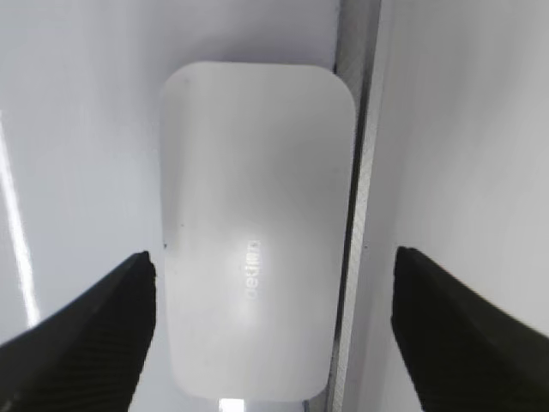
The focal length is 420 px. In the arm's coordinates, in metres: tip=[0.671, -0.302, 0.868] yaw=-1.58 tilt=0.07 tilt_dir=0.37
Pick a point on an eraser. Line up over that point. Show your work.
Eraser: at (257, 231)
Where the gripper would land: (272, 236)
Gap right in the picture ≈ -0.005 m
Gap up in the picture ≈ 0.002 m
Picture right, in the arm's axes = (cos(yaw), sin(yaw)) = (cos(-1.58), sin(-1.58)) = (-0.009, -1.000)
Picture up, in the arm's axes = (-sin(yaw), cos(yaw)) = (1.000, -0.009)
Move = gap right * picture right + gap up * picture up = -0.005 * (-0.009, -1.000) + 0.002 * (1.000, -0.009) = (0.002, 0.005) m
New position = tip + move = (0.671, -0.302) + (0.002, 0.005) = (0.673, -0.297) m
Distance to move = sqrt(0.002^2 + 0.005^2) = 0.005 m
Lined up before moving (within 0.02 m)? 0.005 < 0.02, so yes
